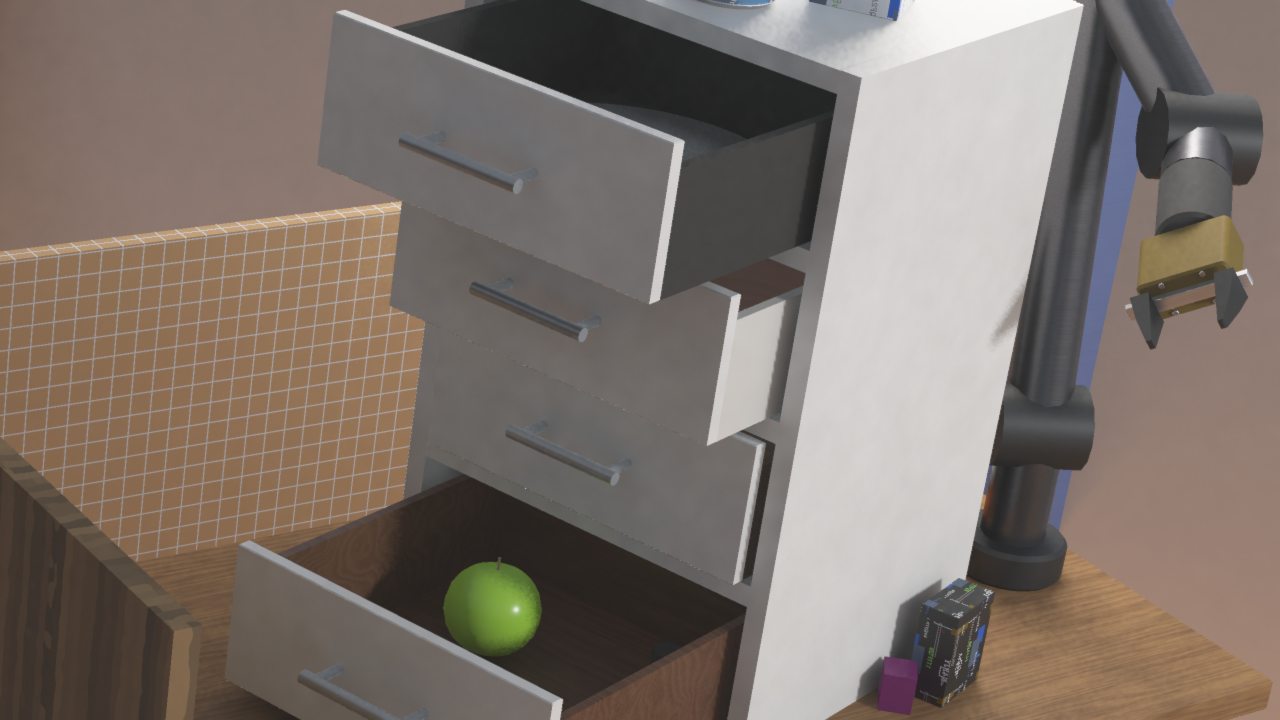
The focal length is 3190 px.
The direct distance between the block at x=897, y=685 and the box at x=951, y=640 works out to 6 cm.
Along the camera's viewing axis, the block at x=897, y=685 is 257 cm out.
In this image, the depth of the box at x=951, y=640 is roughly 258 cm.
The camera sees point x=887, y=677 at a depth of 257 cm.
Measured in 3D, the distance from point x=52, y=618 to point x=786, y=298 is 58 cm.
